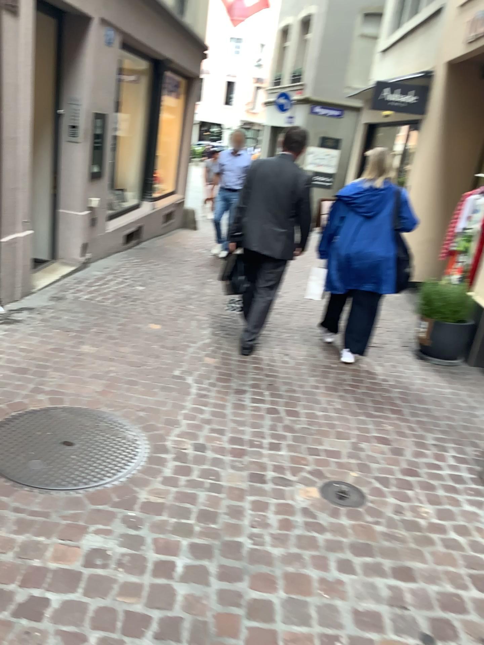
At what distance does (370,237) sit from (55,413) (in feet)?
8.03

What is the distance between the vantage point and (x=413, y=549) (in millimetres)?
2051

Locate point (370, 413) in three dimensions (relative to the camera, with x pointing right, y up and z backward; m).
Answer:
(0.80, -0.60, -3.29)

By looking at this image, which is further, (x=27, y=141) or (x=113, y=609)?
(x=27, y=141)

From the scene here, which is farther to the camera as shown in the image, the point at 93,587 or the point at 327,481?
the point at 327,481

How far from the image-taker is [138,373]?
3.36 metres

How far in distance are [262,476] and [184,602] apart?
835 mm

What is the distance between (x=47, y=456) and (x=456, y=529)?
69.0 inches

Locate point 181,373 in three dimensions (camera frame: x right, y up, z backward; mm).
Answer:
(-389, -375, -3484)

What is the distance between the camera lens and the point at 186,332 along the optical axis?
4293 mm

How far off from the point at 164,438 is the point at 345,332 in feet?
6.63

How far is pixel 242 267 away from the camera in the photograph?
12.9ft

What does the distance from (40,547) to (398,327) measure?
3.77 metres

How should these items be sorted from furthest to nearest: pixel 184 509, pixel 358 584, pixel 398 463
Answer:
pixel 398 463 > pixel 184 509 > pixel 358 584

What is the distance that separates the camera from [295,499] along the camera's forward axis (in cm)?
231

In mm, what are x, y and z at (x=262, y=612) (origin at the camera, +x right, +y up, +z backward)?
(66, -932, -1674)

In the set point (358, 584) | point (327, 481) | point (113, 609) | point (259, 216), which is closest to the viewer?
point (113, 609)

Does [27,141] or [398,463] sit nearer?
[398,463]

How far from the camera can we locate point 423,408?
3.47 meters

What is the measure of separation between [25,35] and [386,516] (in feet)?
12.4

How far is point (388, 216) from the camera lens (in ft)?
12.4

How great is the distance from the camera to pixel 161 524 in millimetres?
2016

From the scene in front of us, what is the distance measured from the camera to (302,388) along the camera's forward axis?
3543 millimetres
